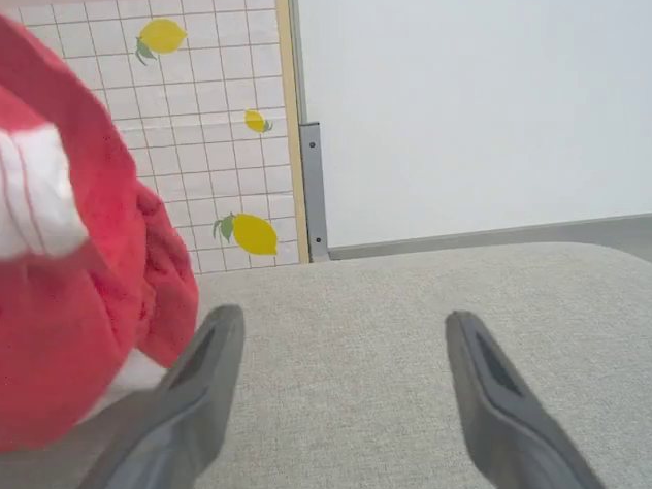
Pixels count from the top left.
How far from the camera would you say the white wheeled panel seen at <543, 61> is in centimetres?
Approximately 110.8 centimeters

Please estimate how far the white wheeled panel seen at <543, 61> lies from the table seen at <593, 369>. Measure in centimetres.
Approximately 97.4 centimeters

How far away from the viewer does the spot at <280, 42> sit in centimetres?
Approximately 86.8 centimeters

Depth check: which is nearer the camera, the spot at <401, 100> or the table seen at <593, 369>?
The table seen at <593, 369>

Taking depth into account, what's the distance between the spot at <372, 76> and the spot at <240, 272> in centimetres?
Approximately 74.6 centimeters

From this vantage point, how far off is the spot at <362, 67> in centimetres?
Approximately 107.2 centimeters

Seen from the camera, which is farther off, the spot at <240, 272> or the spot at <372, 76>?
The spot at <372, 76>

How far do you reckon the spot at <401, 100> is from the spot at <600, 209> in centimetres?
Approximately 58.5 centimeters

